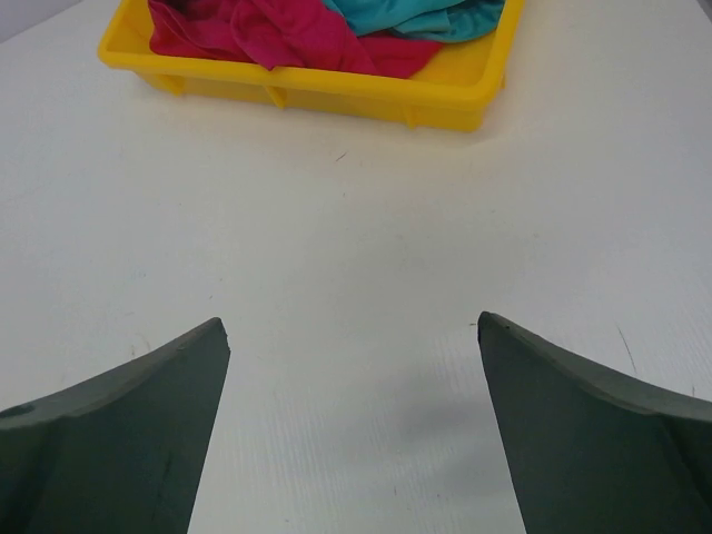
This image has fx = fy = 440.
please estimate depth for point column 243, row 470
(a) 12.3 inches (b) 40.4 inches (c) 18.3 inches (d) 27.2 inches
a
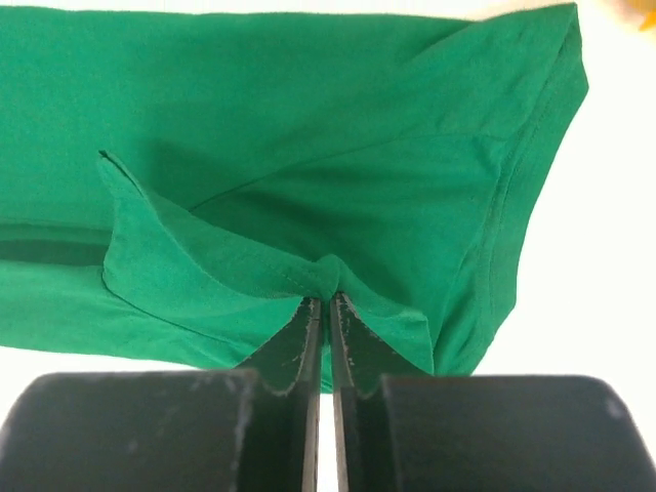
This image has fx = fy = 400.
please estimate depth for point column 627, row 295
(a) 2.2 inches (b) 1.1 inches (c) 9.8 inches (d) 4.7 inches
c
